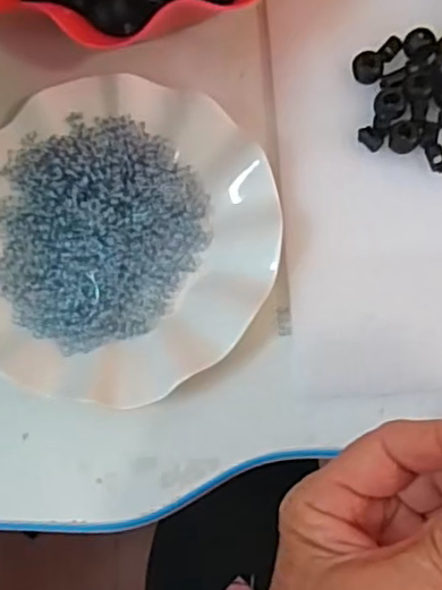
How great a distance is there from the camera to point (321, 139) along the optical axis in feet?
1.306

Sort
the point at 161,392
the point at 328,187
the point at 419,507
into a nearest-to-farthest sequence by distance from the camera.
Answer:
the point at 419,507, the point at 161,392, the point at 328,187

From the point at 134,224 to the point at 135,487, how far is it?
142 mm

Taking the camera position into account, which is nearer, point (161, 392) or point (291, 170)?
point (161, 392)

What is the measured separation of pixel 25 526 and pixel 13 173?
0.194 meters

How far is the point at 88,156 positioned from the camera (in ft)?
1.278

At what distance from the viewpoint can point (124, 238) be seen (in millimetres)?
384

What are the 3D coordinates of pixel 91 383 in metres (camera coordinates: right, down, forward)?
(-0.067, 0.046, 0.358)

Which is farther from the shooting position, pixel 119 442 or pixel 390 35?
pixel 390 35

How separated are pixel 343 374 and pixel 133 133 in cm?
18.1

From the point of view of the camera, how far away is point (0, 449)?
37.2cm

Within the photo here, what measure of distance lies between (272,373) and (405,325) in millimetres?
75

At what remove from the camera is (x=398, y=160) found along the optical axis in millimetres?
387

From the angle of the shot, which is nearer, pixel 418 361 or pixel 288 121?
pixel 418 361

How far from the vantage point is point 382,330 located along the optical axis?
0.364 metres

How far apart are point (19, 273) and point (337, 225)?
0.585ft

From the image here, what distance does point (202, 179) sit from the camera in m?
0.397

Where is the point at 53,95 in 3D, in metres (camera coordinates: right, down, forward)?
(-0.095, -0.113, 0.407)

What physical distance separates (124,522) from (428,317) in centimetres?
19.4

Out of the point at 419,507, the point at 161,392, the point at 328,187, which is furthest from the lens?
the point at 328,187

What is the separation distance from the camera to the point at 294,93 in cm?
41.3

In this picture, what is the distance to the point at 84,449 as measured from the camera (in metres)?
0.366

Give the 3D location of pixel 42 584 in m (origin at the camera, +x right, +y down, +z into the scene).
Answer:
(-0.259, 0.420, 0.982)
